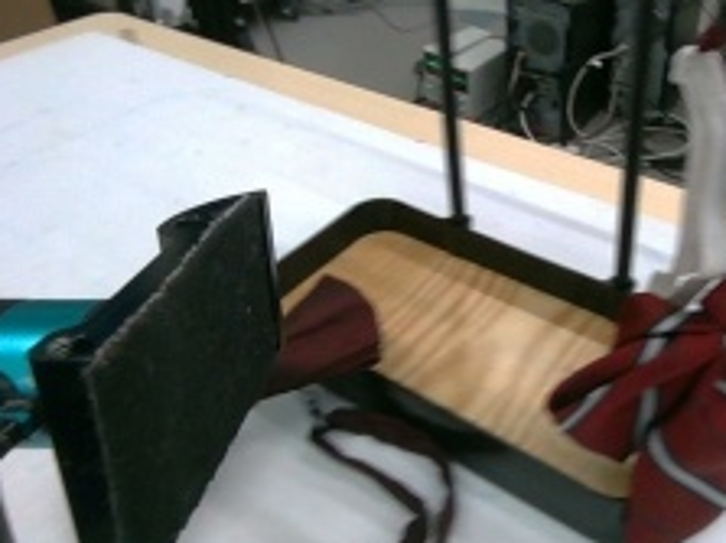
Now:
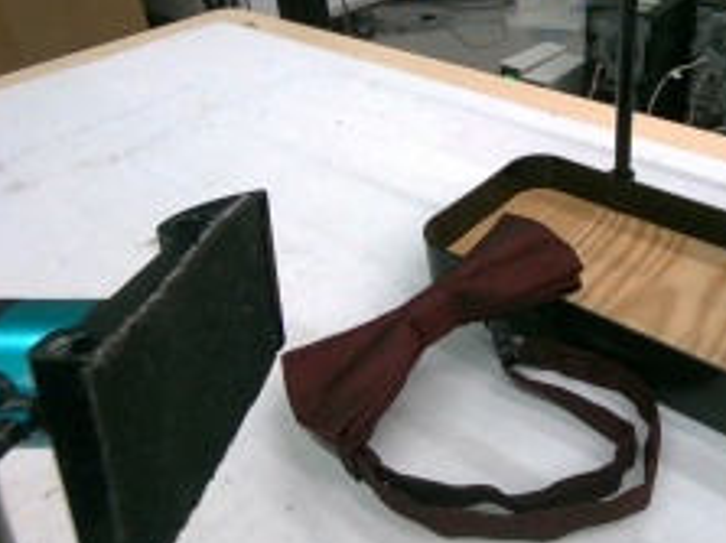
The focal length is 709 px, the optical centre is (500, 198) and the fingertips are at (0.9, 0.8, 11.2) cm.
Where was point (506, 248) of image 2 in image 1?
[316, 316]
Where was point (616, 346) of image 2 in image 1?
[424, 412]
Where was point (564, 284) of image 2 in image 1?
[368, 356]
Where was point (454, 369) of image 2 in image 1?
[268, 436]
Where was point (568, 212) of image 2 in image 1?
[407, 259]
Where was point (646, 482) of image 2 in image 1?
out of view
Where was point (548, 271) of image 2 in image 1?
[352, 343]
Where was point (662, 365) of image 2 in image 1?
[466, 434]
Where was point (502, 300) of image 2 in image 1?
[306, 375]
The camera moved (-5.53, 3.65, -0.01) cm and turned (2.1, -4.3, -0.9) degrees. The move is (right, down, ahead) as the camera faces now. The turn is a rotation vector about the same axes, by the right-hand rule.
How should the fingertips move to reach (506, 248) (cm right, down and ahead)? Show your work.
Same point in image 1: (316, 316)
Lens distortion: small
With the camera's turn undone = (316, 316) rotated by (-2.1, 4.3, 0.9) degrees = (369, 338)
Disparity in x = 369 - 506 = -137 px
Pixels from centre = 369 - 500 = -131 px
Depth = (focal length × move right - pixels from centre × move ahead) / disparity = (709 × (-5.53) - (-131) × (-0.01)) / (-137) = (-3920.77 - 1.31) / (-137) = -3922.08 / (-137) = 28.6 cm
Right of the camera = (x - centre x) × depth / focal length = (506 - 500) × 28.6 / 709 = 0.2 cm
Down from the camera = (y - centre y) × depth / focal length = (248 - 198) × 28.6 / 709 = 2.0 cm
From the fingertips = (right, down, depth) - fingertips = (0.2, 2.0, 28.6) - (0.9, 0.8, 11.2) = (-0.7, 1.2, 17.4) cm
Between the fingers? no
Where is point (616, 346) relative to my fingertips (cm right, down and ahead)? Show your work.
Same point in image 1: (424, 412)
Lens distortion: small
With the camera's turn undone = (424, 412) rotated by (-2.1, 4.3, 0.9) degrees = (473, 439)
Disparity in x = 473 - 616 = -143 px
Pixels from centre = 473 - 500 = -27 px
Depth = (focal length × move right - pixels from centre × move ahead) / disparity = (709 × (-5.53) - (-27) × (-0.01)) / (-143) = (-3920.77 - 0.27) / (-143) = -3921.04 / (-143) = 27.4 cm
Right of the camera = (x - centre x) × depth / focal length = (616 - 500) × 27.4 / 709 = 4.5 cm
Down from the camera = (y - centre y) × depth / focal length = (346 - 198) × 27.4 / 709 = 5.7 cm
From the fingertips = (right, down, depth) - fingertips = (4.5, 5.7, 27.4) - (0.9, 0.8, 11.2) = (3.6, 4.9, 16.2) cm
Between the fingers? no
